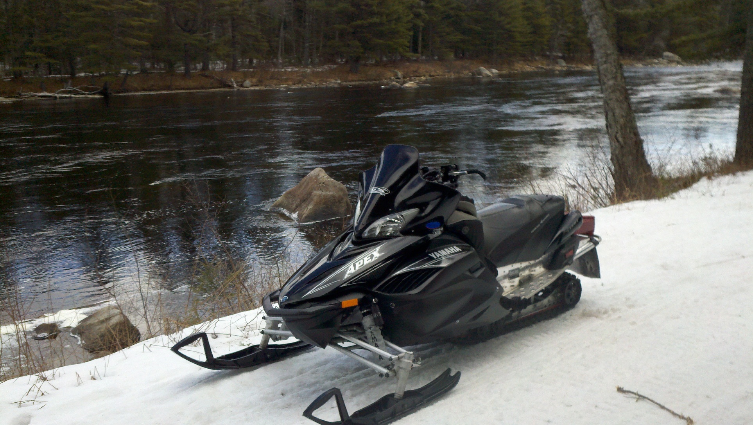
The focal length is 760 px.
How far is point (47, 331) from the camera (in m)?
6.727
